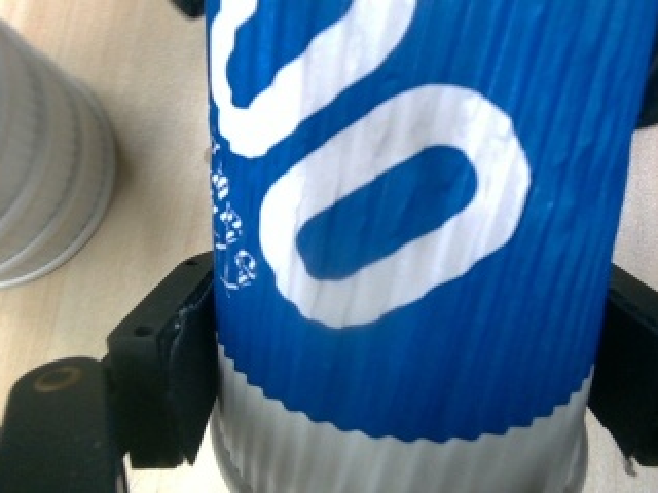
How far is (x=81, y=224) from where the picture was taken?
14.2 cm

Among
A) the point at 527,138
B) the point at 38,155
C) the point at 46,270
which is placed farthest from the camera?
the point at 46,270

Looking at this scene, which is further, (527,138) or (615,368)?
(615,368)

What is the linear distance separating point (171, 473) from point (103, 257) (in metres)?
0.070

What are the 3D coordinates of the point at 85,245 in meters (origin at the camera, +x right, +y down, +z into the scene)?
(-0.079, 0.000, 0.148)

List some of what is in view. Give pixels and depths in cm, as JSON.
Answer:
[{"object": "cup", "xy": [426, 237], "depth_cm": 4.8}]

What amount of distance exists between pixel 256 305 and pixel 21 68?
0.103 metres

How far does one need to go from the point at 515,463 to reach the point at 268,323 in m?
0.038

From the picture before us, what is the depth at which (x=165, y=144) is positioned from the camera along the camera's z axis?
15.0cm

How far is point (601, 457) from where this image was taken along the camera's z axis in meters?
0.126

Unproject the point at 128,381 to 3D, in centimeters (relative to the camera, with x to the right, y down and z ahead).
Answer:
(-2.9, 1.9, 6.5)

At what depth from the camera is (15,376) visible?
0.477 ft

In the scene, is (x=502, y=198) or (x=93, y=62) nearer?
(x=502, y=198)

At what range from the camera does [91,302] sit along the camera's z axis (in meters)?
0.146

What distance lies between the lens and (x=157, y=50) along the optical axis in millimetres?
154

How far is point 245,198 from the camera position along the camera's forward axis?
0.175ft

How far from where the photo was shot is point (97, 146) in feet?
0.458
